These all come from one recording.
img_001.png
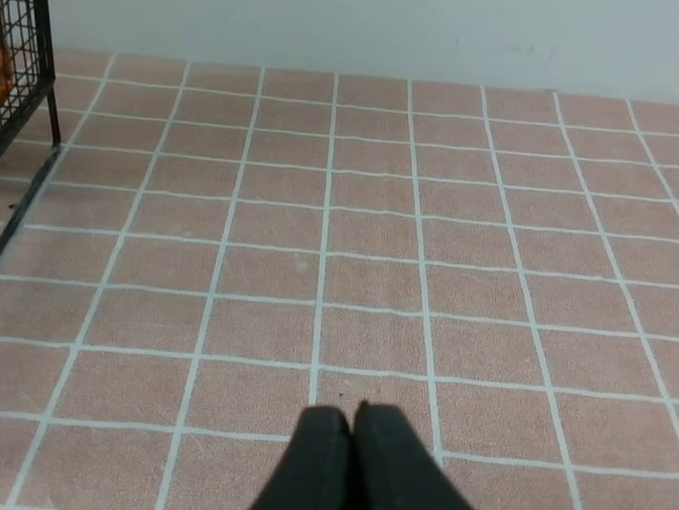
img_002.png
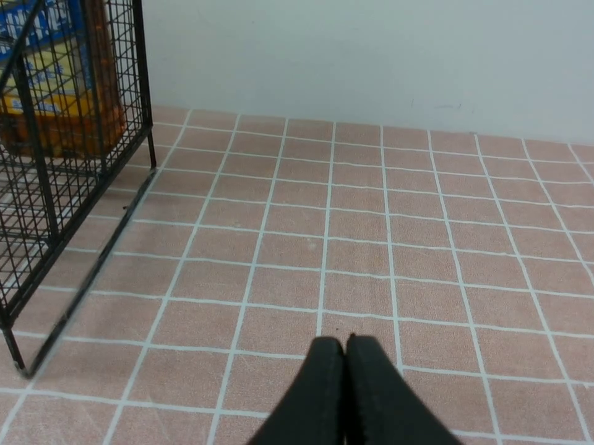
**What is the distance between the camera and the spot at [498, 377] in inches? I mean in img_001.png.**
14.3 in

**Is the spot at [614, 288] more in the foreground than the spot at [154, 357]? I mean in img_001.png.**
No

